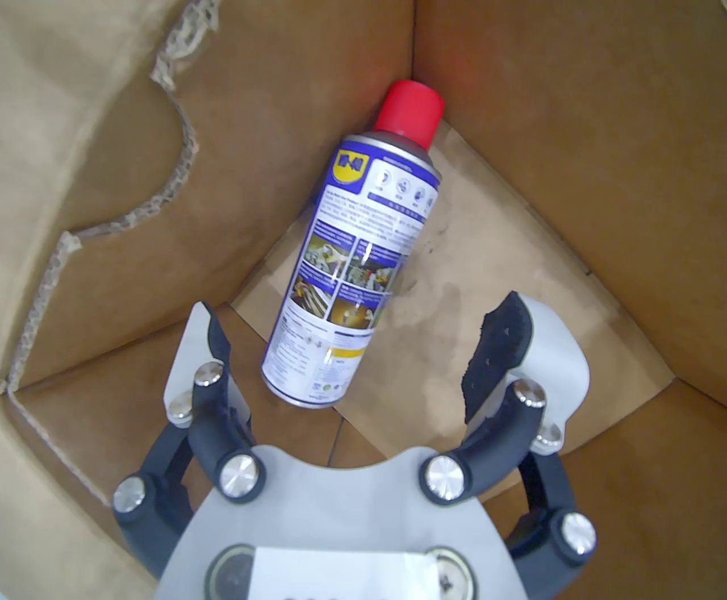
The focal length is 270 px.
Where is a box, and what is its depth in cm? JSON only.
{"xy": [568, 142], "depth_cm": 10.0}
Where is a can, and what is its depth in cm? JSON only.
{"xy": [347, 266], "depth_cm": 14.5}
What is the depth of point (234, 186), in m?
0.11
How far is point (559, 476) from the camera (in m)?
0.07
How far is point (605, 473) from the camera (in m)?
0.18
